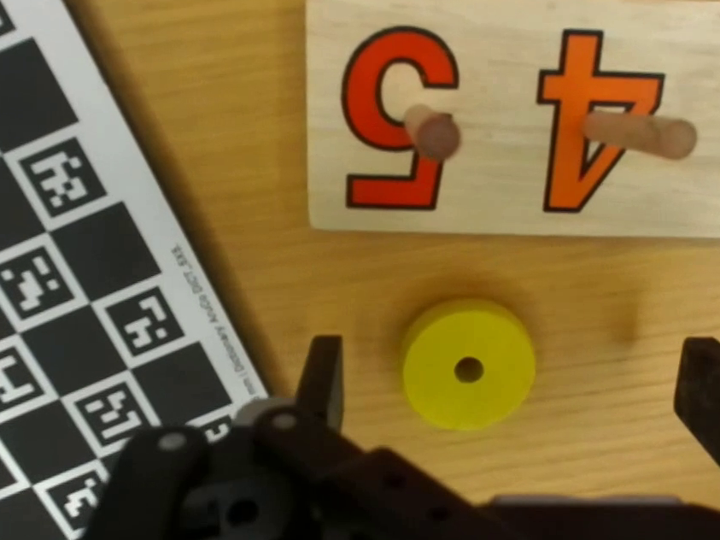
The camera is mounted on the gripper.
spatial distance the checkered board at <26, 243> to the number strip at <494, 175> (mm)	114
depth of the number strip at <494, 175> (mm)	147
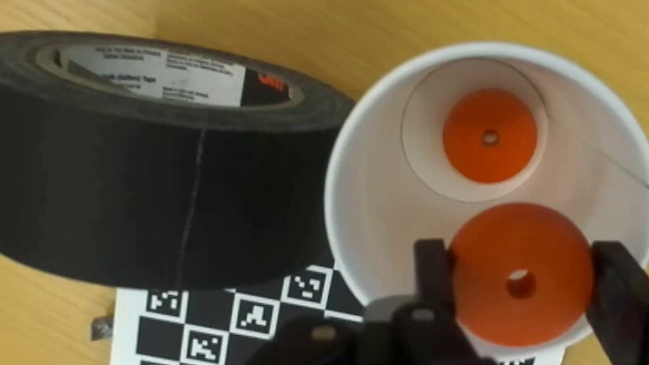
spatial distance the black tape roll at <90, 172> to point <243, 268> (mm)	48
depth of the orange disc at <521, 307> (mm)	157
